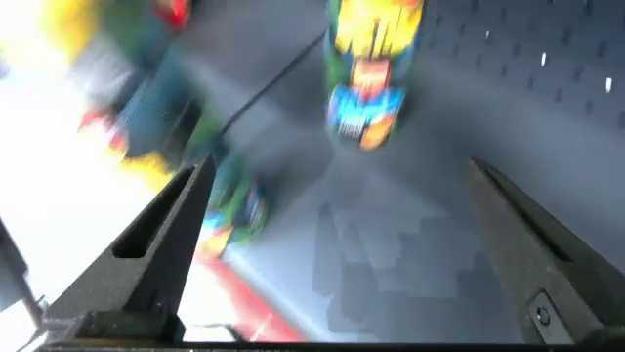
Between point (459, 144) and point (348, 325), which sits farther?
point (459, 144)

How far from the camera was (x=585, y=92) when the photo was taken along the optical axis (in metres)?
0.274

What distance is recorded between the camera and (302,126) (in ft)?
1.004

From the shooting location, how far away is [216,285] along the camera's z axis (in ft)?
0.802

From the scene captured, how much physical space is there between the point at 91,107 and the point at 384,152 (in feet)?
0.728

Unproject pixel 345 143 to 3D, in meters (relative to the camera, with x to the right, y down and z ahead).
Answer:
(0.030, -0.031, 0.293)

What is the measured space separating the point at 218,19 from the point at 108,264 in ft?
1.265

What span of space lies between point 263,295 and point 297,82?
20.9 cm

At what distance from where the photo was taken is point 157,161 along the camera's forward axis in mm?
144

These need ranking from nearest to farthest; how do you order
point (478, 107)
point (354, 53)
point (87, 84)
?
point (87, 84), point (354, 53), point (478, 107)

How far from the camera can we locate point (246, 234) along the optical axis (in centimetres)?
24.6

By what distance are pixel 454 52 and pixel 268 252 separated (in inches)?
10.41

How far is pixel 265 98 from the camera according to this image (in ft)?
1.071

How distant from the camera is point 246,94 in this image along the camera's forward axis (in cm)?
33.2

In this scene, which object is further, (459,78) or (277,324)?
(459,78)

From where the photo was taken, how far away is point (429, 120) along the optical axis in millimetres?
298

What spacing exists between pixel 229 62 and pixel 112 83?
0.259m

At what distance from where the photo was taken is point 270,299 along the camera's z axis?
0.765 ft

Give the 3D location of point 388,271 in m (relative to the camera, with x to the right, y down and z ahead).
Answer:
(0.055, 0.068, 0.237)

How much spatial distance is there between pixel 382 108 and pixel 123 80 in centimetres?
16.6

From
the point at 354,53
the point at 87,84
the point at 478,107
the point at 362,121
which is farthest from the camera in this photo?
the point at 478,107

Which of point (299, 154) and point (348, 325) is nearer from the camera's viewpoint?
point (348, 325)

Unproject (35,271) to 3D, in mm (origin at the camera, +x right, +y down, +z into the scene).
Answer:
(-358, 120, 420)
